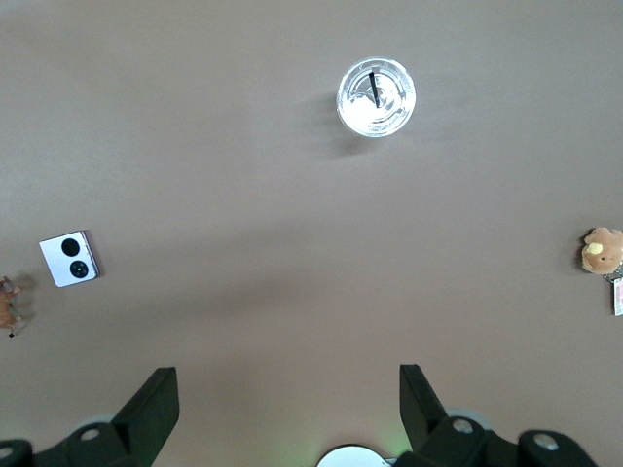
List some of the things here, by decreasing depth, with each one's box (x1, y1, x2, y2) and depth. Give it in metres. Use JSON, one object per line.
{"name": "brown animal figurine", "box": [0, 276, 22, 338], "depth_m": 0.649}
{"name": "brown plush toy", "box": [582, 228, 623, 274], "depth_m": 0.611}
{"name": "clear round plastic container", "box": [337, 56, 416, 137], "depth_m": 0.469}

